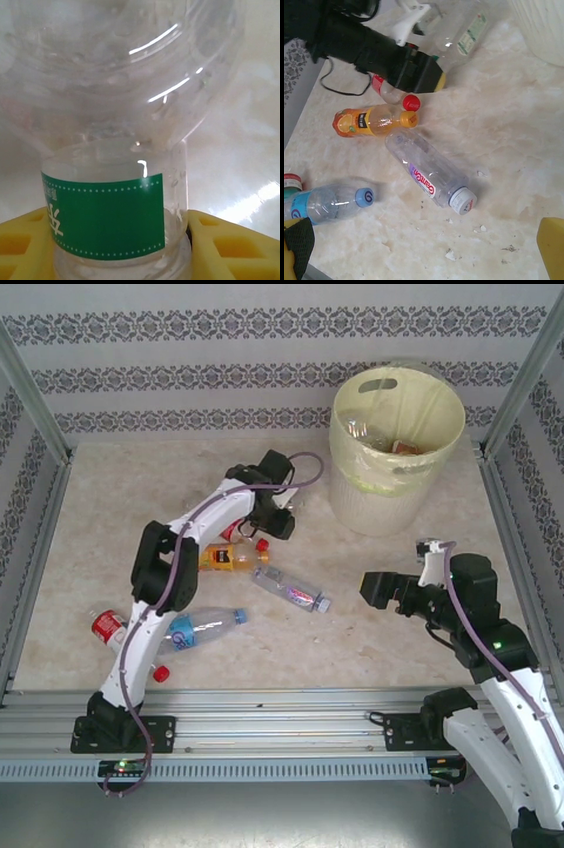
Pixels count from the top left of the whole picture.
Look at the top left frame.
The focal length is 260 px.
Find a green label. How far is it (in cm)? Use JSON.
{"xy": [106, 221], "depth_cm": 5.8}
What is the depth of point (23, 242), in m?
0.069
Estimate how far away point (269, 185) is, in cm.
12.4
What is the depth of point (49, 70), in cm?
10.4
